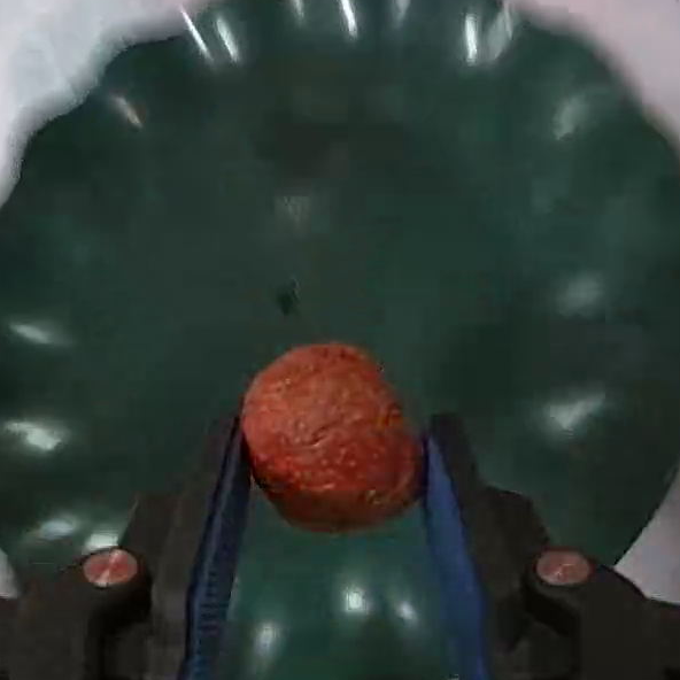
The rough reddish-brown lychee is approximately 1 inch in width.
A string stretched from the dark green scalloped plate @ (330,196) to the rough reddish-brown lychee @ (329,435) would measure 5 inches.
